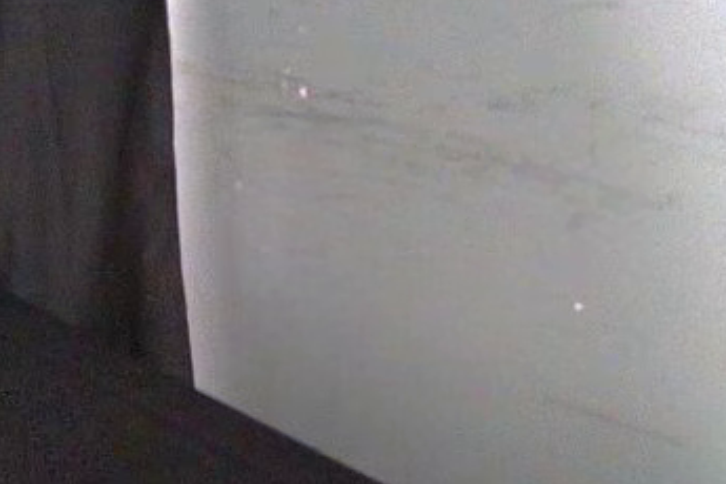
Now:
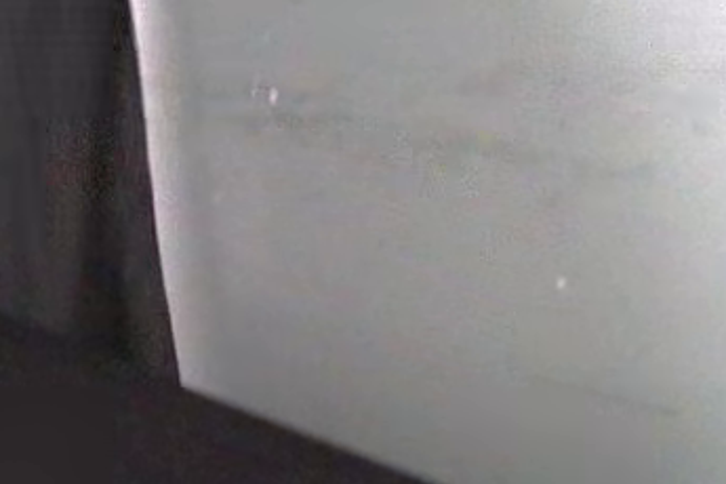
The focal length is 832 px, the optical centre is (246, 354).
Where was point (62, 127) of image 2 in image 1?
[88, 112]
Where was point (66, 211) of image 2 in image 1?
[88, 196]
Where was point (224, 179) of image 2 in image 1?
[247, 173]
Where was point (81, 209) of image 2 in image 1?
[103, 195]
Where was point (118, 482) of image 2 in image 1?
out of view
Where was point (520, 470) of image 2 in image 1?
out of view
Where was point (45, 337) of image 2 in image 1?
[62, 330]
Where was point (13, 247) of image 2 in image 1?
[34, 229]
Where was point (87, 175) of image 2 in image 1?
[111, 162]
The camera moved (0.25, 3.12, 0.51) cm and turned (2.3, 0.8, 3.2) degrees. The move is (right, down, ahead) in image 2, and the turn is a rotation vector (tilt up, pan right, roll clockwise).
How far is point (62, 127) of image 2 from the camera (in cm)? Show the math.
In image 1: (88, 112)
Lens distortion: small
Without the rotation = (88, 112) rotated by (-2.3, -0.8, -3.2) degrees = (65, 157)
Parallax in y = 157 - 127 = 30 px
Pixels from centre = 157 - 354 = -197 px
Depth = (focal length × move down - pixels from centre × move ahead) / parallax = (832 × 3.12 - (-197) × 0.51) / 30 = (2595.84 - (-100.47)) / 30 = 2696.31 / 30 = 89.9 cm
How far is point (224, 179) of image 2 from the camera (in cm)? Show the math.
In image 1: (247, 173)
Lens distortion: small
Without the rotation = (247, 173) rotated by (-2.3, -0.8, -3.2) degrees = (226, 208)
Parallax in y = 208 - 179 = 29 px
Pixels from centre = 208 - 354 = -146 px
Depth = (focal length × move down - pixels from centre × move ahead) / parallax = (832 × 3.12 - (-146) × 0.51) / 29 = (2595.84 - (-74.46)) / 29 = 2670.3 / 29 = 92.1 cm
